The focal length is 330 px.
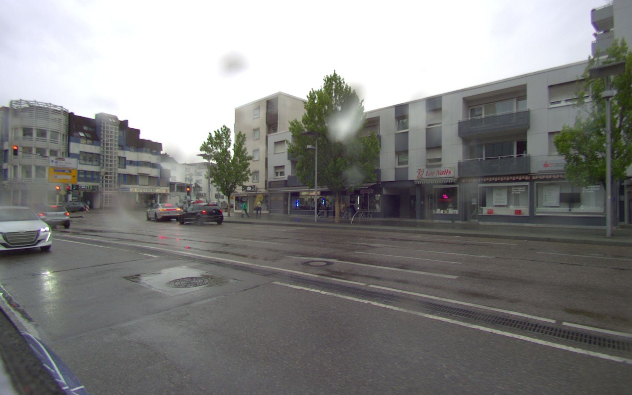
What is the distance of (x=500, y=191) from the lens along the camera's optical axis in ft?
71.2

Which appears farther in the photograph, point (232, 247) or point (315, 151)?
point (315, 151)

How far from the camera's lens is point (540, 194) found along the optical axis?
20.2 metres

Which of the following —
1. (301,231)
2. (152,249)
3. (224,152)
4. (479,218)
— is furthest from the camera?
(224,152)

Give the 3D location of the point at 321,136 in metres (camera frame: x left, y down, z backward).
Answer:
(-0.74, -4.12, -23.33)

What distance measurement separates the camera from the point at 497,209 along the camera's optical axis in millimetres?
21523

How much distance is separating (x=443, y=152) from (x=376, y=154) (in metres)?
5.11

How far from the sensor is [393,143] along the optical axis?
2684 cm

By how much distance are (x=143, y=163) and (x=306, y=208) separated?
4949 cm

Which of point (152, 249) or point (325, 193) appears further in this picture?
point (325, 193)

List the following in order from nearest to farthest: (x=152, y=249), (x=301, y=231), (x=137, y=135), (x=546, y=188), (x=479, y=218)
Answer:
(x=152, y=249) < (x=301, y=231) < (x=546, y=188) < (x=479, y=218) < (x=137, y=135)

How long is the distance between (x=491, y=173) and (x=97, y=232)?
82.1 ft

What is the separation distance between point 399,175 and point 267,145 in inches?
796

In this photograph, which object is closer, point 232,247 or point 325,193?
point 232,247

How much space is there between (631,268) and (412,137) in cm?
1963

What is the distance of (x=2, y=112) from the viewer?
60.3m

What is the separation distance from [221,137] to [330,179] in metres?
16.2

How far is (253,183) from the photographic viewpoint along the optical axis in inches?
1713

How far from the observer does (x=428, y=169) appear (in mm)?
24648

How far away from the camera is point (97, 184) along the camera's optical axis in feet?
210

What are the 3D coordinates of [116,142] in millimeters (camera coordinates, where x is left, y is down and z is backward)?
(38524, -10406, -65048)

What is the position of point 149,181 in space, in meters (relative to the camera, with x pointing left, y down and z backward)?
(35.96, -3.27, -73.08)

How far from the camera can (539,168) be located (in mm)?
19629
